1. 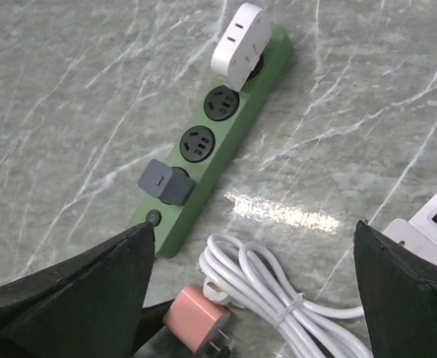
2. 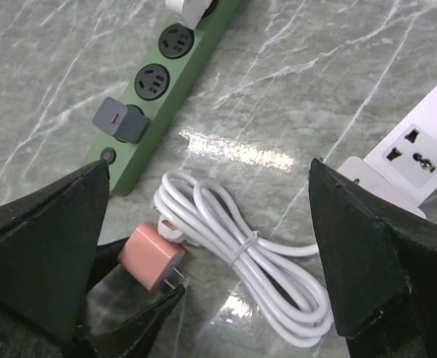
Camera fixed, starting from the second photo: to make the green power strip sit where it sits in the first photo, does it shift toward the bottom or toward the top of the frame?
Toward the bottom.
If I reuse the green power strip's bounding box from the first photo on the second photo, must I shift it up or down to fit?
Up.
